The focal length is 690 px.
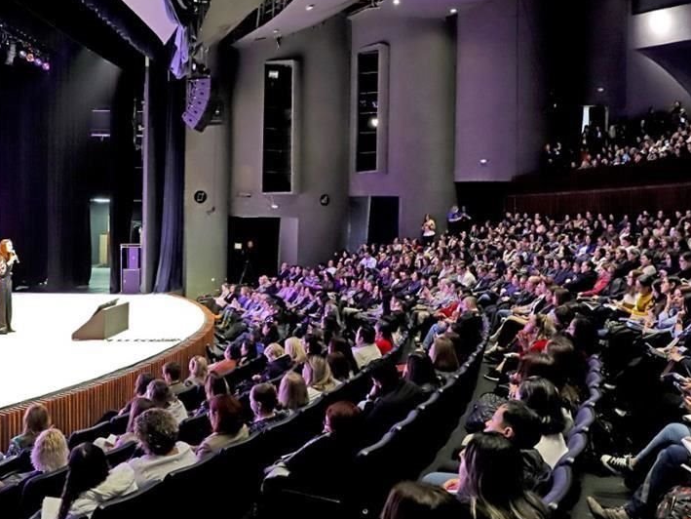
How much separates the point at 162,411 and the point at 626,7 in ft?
53.4

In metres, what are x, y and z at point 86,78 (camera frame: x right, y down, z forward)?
(-5.63, -3.93, 14.94)

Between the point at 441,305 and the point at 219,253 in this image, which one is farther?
the point at 219,253

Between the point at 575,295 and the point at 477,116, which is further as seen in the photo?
the point at 477,116

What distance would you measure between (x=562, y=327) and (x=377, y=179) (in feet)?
39.3

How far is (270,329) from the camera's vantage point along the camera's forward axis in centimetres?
757

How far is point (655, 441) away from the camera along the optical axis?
317cm

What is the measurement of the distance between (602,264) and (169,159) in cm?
989

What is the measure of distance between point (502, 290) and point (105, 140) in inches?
407

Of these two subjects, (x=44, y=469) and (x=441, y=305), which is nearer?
(x=44, y=469)

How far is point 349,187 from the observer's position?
1750cm

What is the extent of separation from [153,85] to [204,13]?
18.3ft

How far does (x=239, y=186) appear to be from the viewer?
660 inches

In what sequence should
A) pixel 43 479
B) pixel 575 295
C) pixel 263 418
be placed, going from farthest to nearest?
pixel 575 295 > pixel 263 418 > pixel 43 479

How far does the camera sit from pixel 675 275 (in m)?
7.40

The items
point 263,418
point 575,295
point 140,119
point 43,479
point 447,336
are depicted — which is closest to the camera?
point 43,479

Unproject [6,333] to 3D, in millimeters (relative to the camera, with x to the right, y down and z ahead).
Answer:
(-3876, 839, 7927)

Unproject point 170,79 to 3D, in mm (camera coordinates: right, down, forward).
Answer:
(-3693, -3789, 14457)

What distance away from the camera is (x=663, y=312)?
586 cm

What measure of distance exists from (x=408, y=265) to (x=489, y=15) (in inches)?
279

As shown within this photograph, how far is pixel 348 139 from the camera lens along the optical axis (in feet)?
57.4

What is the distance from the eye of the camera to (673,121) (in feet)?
48.9

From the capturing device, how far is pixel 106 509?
2.40 m
